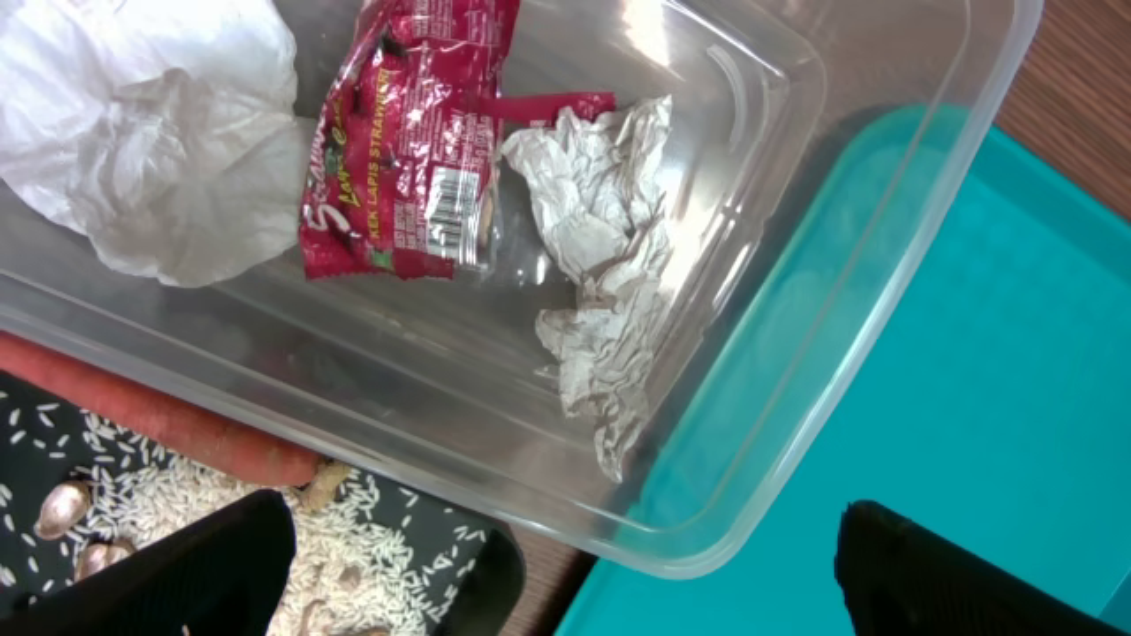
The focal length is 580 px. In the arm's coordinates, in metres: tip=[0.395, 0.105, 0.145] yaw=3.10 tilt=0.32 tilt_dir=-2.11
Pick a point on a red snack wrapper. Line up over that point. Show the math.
Red snack wrapper: at (398, 196)
Spot straight below the gripper: (510, 340)
Error right in the image ≈ -0.040 m
Error up in the image ≈ 0.057 m
Image right, in the arm's axes = (cos(yaw), sin(yaw)) = (cos(3.10), sin(3.10)) = (-0.999, 0.042)
Image up, in the arm's axes = (-sin(yaw), cos(yaw)) = (-0.042, -0.999)
Move = error right · image right + error up · image up = -0.040 · (-0.999, 0.042) + 0.057 · (-0.042, -0.999) = (0.038, -0.059) m
New position = tip + move = (0.395, 0.105) + (0.038, -0.059) = (0.433, 0.046) m
Distance to move = √(0.038² + (-0.059)²) = 0.070 m
Lined up to begin with (within 0.02 m)? 0.070 ≥ 0.02, so no
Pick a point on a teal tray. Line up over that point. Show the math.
Teal tray: at (976, 435)
Spot straight below the gripper: (510, 340)
Error right in the image ≈ 0.232 m
Error up in the image ≈ -0.054 m
Image right, in the arm's axes = (cos(yaw), sin(yaw)) = (cos(3.10), sin(3.10)) = (-0.999, 0.042)
Image up, in the arm's axes = (-sin(yaw), cos(yaw)) = (-0.042, -0.999)
Move = error right · image right + error up · image up = 0.232 · (-0.999, 0.042) + (-0.054) · (-0.042, -0.999) = (-0.230, 0.064) m
New position = tip + move = (0.395, 0.105) + (-0.230, 0.064) = (0.165, 0.169) m
Distance to move = √((-0.230)² + 0.064²) = 0.239 m
Lined up to begin with (within 0.02 m)? 0.239 ≥ 0.02, so no
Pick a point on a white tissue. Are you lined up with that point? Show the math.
White tissue: at (587, 165)
Spot straight below the gripper: (510, 340)
Error right in the image ≈ 0.027 m
Error up in the image ≈ 0.069 m
Image right, in the arm's axes = (cos(yaw), sin(yaw)) = (cos(3.10), sin(3.10)) = (-0.999, 0.042)
Image up, in the arm's axes = (-sin(yaw), cos(yaw)) = (-0.042, -0.999)
Move = error right · image right + error up · image up = 0.027 · (-0.999, 0.042) + 0.069 · (-0.042, -0.999) = (-0.030, -0.068) m
New position = tip + move = (0.395, 0.105) + (-0.030, -0.068) = (0.365, 0.037) m
Distance to move = √((-0.030)² + (-0.068)²) = 0.074 m
Lined up (within 0.02 m)? 0.074 ≥ 0.02, so no
